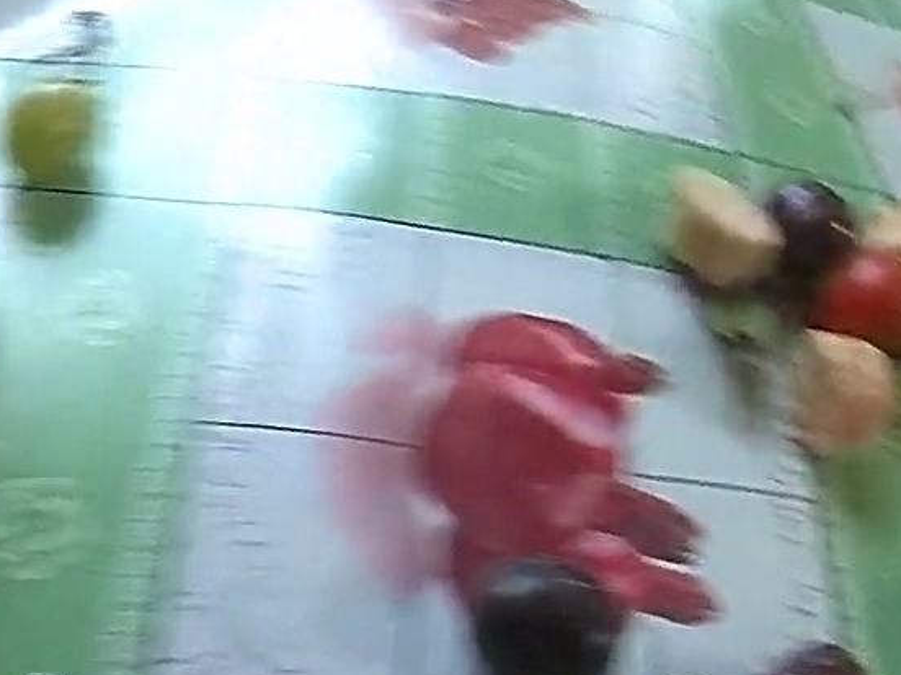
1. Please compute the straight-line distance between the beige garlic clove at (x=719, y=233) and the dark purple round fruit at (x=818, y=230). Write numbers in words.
thirty-three millimetres
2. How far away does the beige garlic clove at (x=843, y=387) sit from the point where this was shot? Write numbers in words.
two hundred thirteen millimetres
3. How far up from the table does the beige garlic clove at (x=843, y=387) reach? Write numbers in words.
twenty-three millimetres
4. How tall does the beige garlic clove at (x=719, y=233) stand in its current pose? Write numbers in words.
nineteen millimetres
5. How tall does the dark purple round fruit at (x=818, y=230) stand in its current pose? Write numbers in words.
twenty-two millimetres
